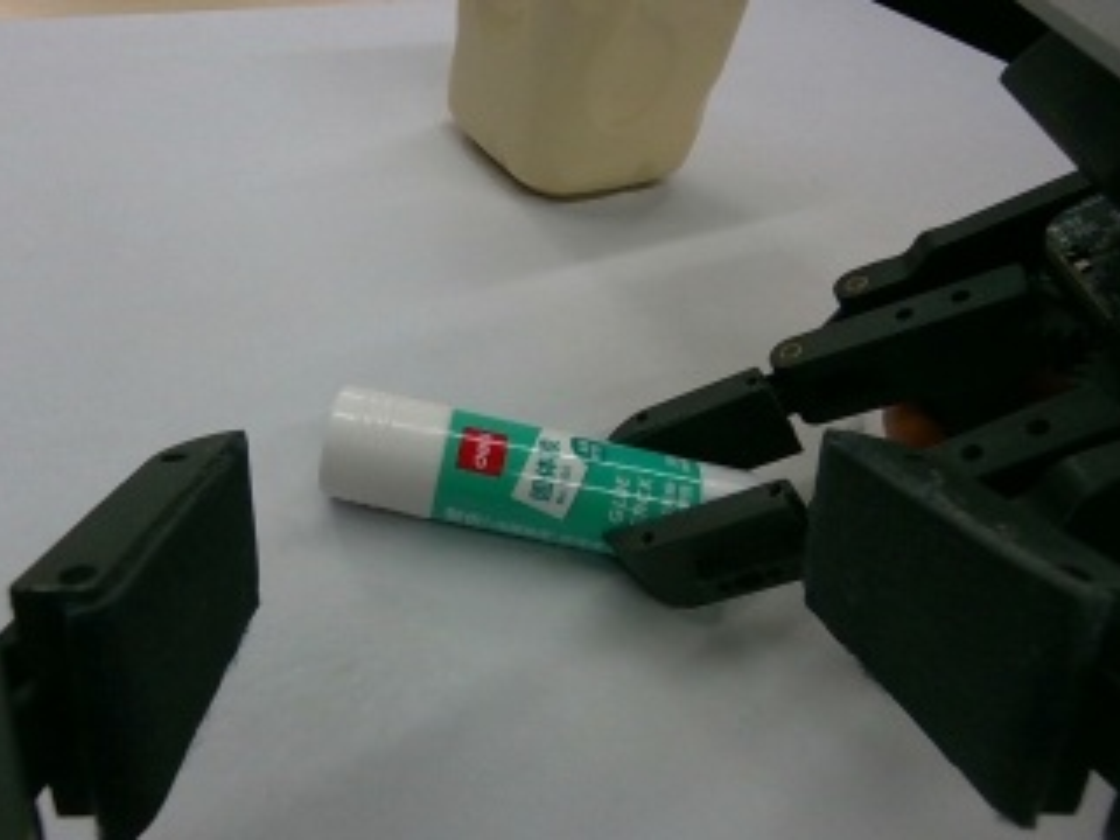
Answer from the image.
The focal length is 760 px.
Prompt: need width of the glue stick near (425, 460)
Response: 0.9 inches

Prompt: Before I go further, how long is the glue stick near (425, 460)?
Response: 3.0 inches

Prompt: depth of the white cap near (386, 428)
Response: 6.6 inches

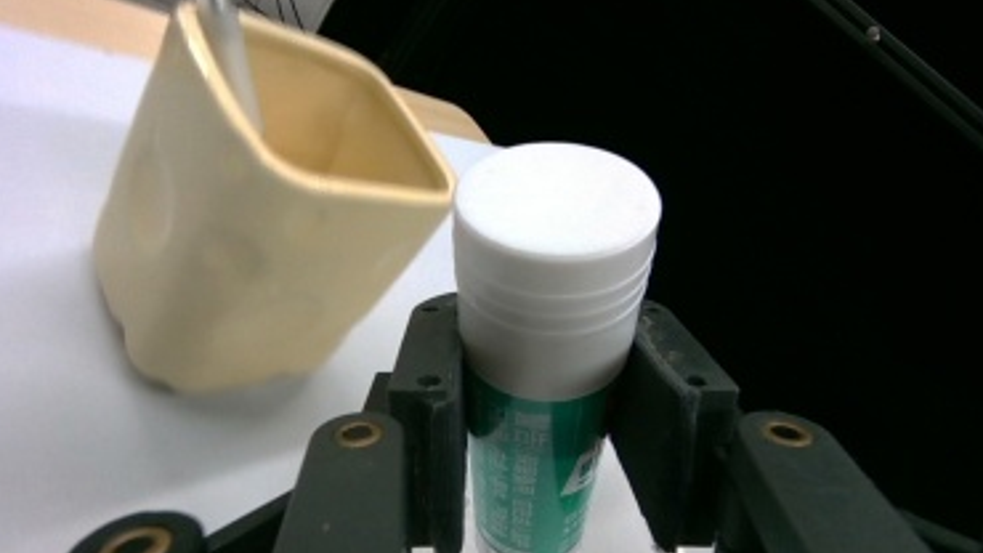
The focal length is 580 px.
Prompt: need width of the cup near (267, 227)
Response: 3.9 inches

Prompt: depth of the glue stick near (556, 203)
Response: 3.0 inches

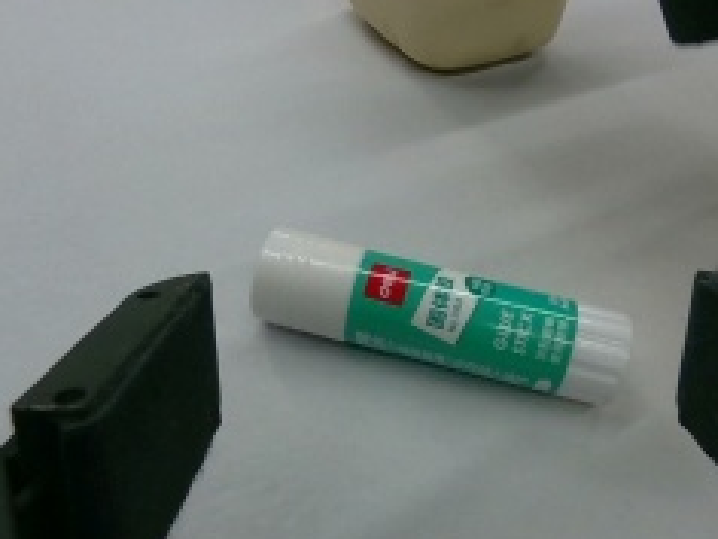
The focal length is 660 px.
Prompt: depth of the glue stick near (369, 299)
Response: 6.6 inches

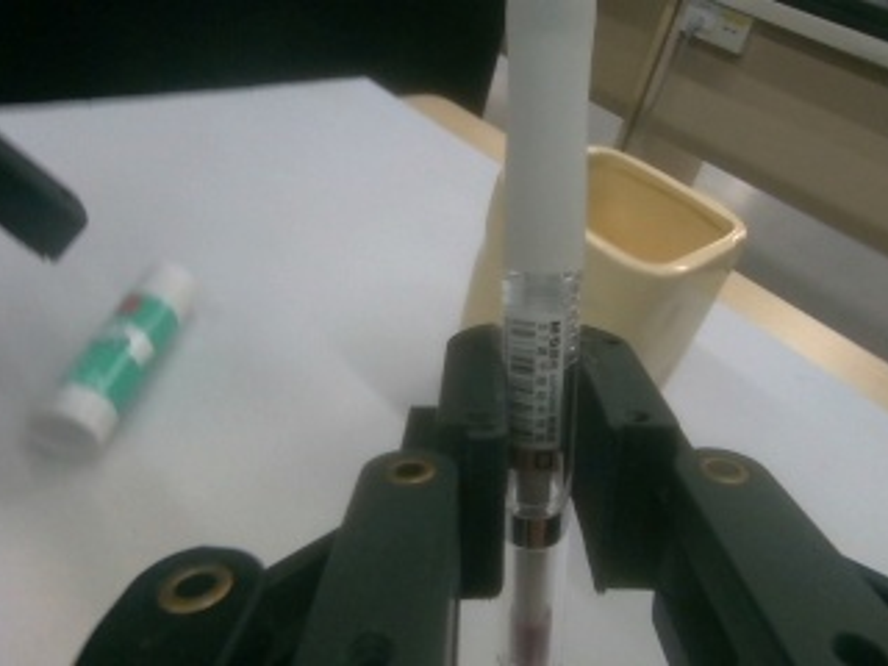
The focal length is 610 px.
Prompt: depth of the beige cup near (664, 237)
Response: 10.6 inches

